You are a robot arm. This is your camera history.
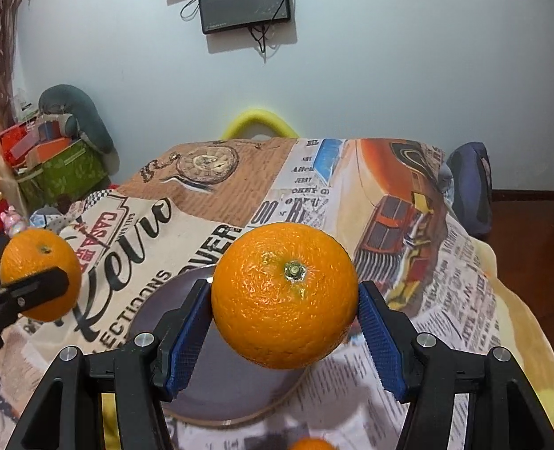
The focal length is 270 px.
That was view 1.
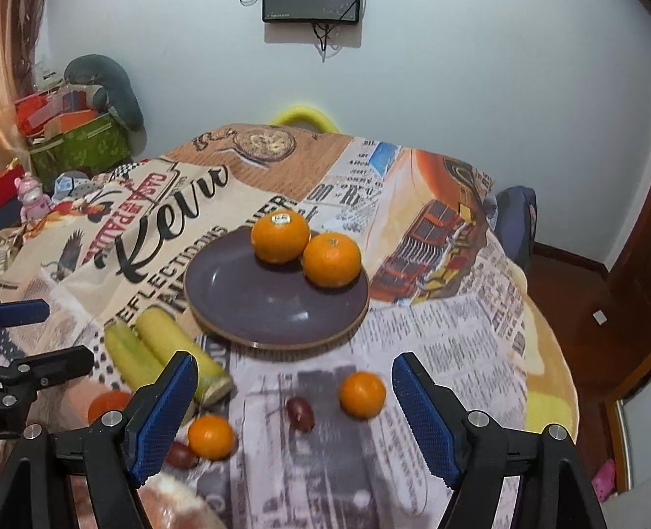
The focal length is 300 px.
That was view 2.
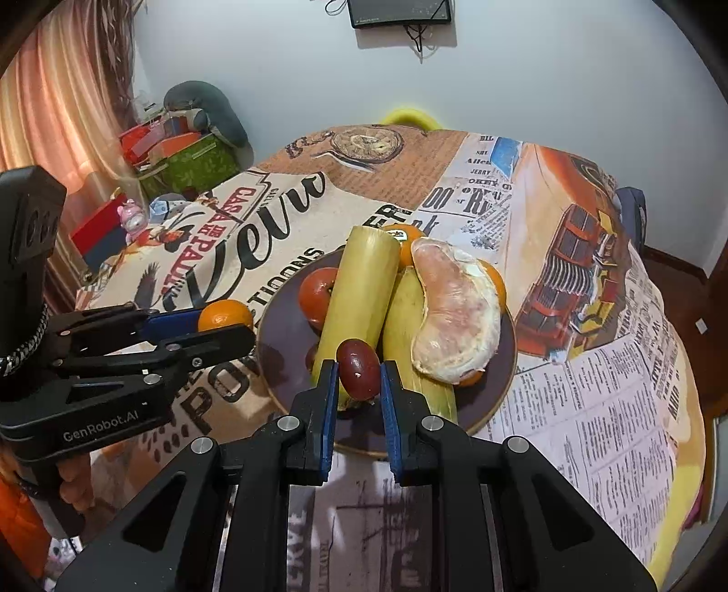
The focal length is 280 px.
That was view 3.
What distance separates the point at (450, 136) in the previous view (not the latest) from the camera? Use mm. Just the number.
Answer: 1234
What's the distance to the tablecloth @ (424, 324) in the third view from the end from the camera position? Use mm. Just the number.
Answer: 240
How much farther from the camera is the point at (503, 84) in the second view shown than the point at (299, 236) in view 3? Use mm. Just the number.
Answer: 685
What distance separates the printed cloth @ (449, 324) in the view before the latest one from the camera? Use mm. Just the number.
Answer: 303
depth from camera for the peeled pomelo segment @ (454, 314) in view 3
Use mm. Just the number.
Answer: 146
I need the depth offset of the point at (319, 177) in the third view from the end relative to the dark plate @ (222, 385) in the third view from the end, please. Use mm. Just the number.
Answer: 258
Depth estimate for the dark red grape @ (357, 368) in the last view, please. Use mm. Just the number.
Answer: 113
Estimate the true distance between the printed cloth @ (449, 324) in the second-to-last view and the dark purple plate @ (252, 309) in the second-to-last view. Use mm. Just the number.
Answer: 207
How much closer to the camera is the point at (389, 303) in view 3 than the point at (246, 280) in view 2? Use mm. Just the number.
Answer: 146
